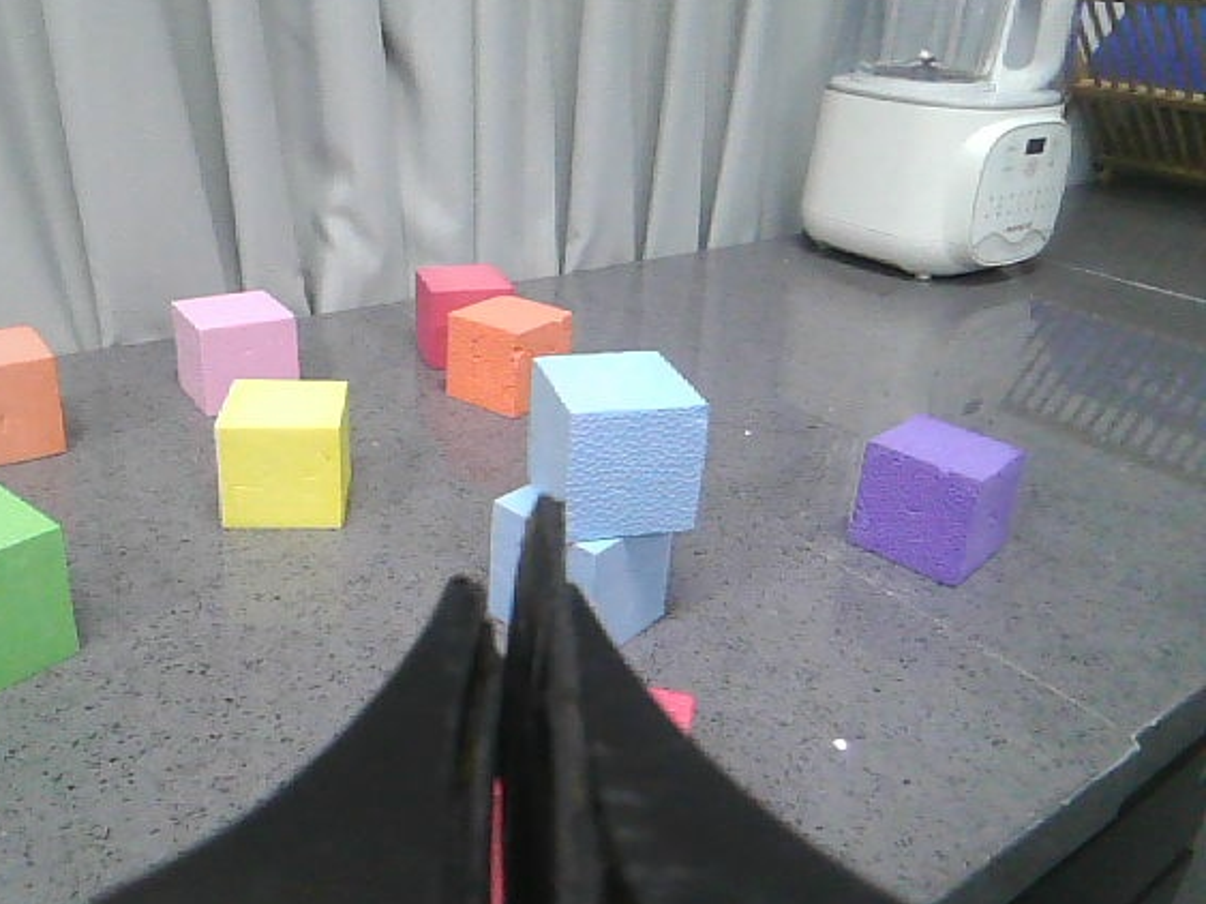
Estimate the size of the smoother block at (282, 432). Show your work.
Physical size ≈ 7.9 cm
Endpoints: (282, 380), (282, 525)
Size in pixels = 525 − 380 = 145 px
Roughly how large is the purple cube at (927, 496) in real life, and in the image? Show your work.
Physical size ≈ 8.1 cm
Endpoints: (862, 474), (1009, 525)
Size in pixels = √((1009 − 862)² + (525 − 474)²) = 156 px
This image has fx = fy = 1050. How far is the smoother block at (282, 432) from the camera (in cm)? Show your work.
Distance = focal length × physical size ÷ size in pixels = 1050 × 7.9 ÷ 145 = 57.2 cm
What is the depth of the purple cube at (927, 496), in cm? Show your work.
Distance = focal length × physical size ÷ size in pixels = 1050 × 8.1 ÷ 156 = 54.5 cm
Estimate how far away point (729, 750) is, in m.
0.415
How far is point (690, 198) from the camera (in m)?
1.063
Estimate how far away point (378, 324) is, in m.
0.849
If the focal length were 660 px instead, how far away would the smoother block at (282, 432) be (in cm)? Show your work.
Distance = focal length × physical size ÷ size in pixels = 660 × 7.9 ÷ 145 = 36.0 cm
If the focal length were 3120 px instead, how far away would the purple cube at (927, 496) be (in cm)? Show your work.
Distance = focal length × physical size ÷ size in pixels = 3120 × 8.1 ÷ 156 = 162.0 cm
